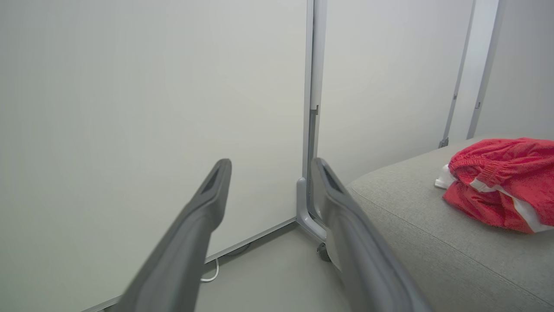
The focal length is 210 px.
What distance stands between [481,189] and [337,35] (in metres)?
0.585

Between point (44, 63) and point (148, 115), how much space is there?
192 millimetres

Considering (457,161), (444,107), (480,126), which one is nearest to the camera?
(457,161)

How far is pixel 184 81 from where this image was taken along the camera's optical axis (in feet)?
1.619

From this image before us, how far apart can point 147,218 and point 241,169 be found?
0.902ft

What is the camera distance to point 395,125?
103.5cm

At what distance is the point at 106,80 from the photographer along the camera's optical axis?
1.359 ft

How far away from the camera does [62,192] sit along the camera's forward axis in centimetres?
41.9

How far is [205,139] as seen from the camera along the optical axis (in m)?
0.557

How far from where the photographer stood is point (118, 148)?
45.7 cm

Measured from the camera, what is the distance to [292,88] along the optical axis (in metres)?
0.665

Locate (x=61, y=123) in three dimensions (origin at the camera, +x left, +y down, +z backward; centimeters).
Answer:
(42.2, -4.8, -39.2)

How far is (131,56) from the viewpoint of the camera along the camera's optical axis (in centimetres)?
42.6

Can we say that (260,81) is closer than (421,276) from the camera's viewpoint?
No

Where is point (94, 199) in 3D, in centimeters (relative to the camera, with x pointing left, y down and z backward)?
(40.9, 11.3, -45.5)

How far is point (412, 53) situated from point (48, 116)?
123.2cm

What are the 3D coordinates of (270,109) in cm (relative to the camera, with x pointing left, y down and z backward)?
(2.3, -11.7, -64.2)

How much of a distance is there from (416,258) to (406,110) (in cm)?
86.5

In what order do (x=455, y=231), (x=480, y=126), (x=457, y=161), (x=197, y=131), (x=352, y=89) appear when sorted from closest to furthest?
(x=455, y=231) → (x=457, y=161) → (x=197, y=131) → (x=352, y=89) → (x=480, y=126)

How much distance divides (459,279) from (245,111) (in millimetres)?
563

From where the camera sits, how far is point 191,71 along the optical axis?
1.624 feet

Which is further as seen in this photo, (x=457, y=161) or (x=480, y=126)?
(x=480, y=126)
